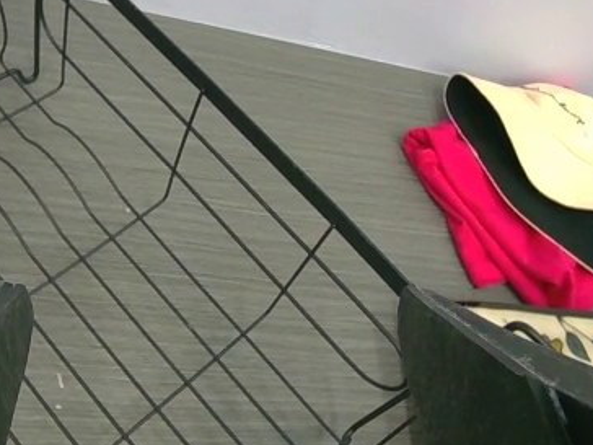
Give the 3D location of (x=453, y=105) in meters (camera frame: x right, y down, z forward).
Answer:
(0.160, -0.121, 0.680)

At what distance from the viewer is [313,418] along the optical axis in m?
0.47

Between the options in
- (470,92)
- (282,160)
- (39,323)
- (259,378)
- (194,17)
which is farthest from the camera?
(470,92)

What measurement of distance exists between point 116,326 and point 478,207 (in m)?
0.35

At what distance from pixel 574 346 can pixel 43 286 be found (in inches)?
16.52

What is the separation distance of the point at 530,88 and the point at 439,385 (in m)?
0.65

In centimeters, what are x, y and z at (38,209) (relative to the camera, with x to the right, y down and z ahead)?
(-19.6, -1.0, 46.7)

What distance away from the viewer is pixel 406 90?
69.3cm

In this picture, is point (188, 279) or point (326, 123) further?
point (326, 123)

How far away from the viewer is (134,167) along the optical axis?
519 mm

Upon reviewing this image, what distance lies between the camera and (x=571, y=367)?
9.9 cm

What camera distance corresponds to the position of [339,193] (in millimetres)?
589

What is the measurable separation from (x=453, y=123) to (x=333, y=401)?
32.6 centimetres

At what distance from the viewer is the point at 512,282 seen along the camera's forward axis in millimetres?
602

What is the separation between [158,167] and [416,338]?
1.373ft

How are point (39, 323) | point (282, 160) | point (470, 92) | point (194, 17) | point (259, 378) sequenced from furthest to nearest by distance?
point (470, 92), point (194, 17), point (259, 378), point (39, 323), point (282, 160)

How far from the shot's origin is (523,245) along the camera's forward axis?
61.4cm

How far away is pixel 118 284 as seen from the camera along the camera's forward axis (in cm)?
46.3

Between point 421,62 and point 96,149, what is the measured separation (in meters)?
0.37

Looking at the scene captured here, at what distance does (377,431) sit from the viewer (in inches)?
19.21

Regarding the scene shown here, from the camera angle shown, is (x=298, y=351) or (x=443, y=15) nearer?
(x=298, y=351)

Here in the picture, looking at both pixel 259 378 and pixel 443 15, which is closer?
pixel 259 378

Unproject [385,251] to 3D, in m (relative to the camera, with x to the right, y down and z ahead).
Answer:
(0.077, 0.026, 0.576)
